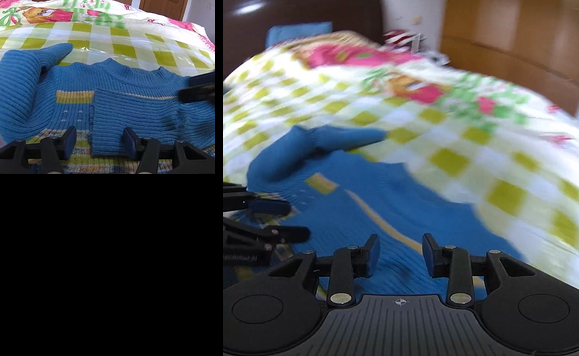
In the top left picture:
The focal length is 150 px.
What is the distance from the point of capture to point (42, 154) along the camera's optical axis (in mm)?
74

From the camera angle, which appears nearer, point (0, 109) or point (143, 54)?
point (0, 109)

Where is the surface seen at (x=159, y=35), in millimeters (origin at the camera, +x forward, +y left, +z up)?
(491, -177, 180)

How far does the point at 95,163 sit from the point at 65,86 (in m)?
0.123

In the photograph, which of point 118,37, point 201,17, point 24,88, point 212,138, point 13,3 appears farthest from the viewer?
point 201,17

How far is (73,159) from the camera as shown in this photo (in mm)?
140

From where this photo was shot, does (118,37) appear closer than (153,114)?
No

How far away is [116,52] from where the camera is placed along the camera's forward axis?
35.2 centimetres

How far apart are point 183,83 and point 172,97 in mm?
76

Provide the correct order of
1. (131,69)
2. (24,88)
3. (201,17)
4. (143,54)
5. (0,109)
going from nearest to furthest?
(0,109) → (24,88) → (131,69) → (143,54) → (201,17)

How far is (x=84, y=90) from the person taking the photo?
0.223m

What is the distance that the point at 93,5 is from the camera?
830 mm

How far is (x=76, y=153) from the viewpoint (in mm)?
146

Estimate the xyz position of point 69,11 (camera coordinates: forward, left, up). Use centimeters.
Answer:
(51.2, 13.6, 28.0)

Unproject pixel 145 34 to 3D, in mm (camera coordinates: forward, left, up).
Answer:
(468, -122, 171)

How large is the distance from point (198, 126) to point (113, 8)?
2.947ft

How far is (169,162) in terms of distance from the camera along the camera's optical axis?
5.76 inches

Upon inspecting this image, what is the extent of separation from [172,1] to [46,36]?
9.535 feet

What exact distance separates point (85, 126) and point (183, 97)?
13.0 cm

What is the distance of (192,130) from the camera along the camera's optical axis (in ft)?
0.601

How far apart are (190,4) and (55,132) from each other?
3304 millimetres

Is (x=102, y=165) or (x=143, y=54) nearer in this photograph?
(x=102, y=165)

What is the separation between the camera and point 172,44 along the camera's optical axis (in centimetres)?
45.0
